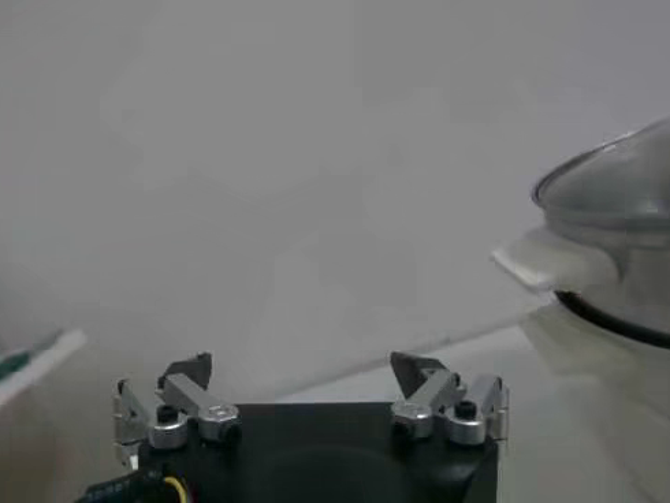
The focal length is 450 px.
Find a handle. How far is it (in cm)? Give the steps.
Location: (546, 261)
Edges: (504, 246), (600, 284)
Span in the image = √((600 − 504)² + (284 − 246)²) = 103 px
Actual span ≈ 6.8 cm
Distance from the camera = focal length × actual span / span in the image = 450 × 6.8 / 103 = 29.7 cm
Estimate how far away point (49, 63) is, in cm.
60.8
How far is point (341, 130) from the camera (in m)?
0.577
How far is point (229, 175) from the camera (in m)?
0.612
